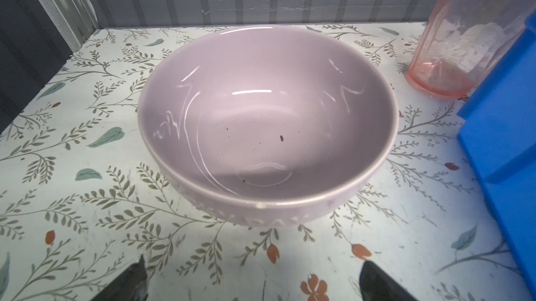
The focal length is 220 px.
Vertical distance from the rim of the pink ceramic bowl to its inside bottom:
7 cm
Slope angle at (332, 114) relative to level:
70 degrees
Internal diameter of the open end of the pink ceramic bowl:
15 cm
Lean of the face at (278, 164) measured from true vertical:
82 degrees
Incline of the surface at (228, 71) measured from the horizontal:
61 degrees
